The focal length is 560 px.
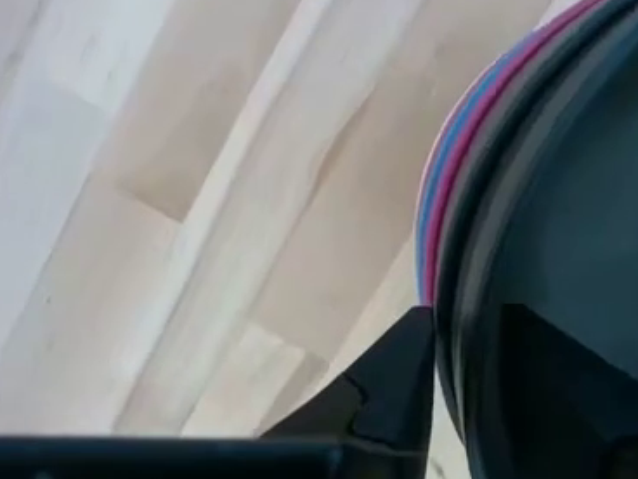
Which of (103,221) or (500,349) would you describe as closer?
(500,349)

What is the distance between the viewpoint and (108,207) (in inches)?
11.04

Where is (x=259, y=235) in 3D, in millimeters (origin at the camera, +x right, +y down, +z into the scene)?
(-27, -2, 272)

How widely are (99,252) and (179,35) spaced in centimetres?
10.8

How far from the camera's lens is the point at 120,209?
28.0 centimetres

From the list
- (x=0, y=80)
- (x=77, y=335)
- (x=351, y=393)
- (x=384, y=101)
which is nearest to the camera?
(x=351, y=393)

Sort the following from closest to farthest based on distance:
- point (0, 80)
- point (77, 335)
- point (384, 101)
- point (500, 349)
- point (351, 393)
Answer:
point (351, 393), point (500, 349), point (384, 101), point (0, 80), point (77, 335)

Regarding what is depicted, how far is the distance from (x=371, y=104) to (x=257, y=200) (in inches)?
2.71

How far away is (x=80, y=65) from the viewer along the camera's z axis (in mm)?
269

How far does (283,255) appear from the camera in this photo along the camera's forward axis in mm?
272

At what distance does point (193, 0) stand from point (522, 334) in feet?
0.74

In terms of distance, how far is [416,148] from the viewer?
0.25 metres

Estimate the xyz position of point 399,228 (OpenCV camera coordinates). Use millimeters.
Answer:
(38, -5, 261)

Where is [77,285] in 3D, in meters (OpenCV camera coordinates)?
(-0.113, 0.022, 0.291)

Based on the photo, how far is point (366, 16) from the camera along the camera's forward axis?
0.24m

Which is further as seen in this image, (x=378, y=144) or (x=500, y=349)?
(x=378, y=144)

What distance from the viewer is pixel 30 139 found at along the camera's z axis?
0.916 feet

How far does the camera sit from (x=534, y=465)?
77 millimetres

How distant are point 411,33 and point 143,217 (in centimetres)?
15.0

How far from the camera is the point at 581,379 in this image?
68 millimetres

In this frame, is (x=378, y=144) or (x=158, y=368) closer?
(x=378, y=144)

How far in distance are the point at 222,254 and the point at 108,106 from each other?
0.08 meters
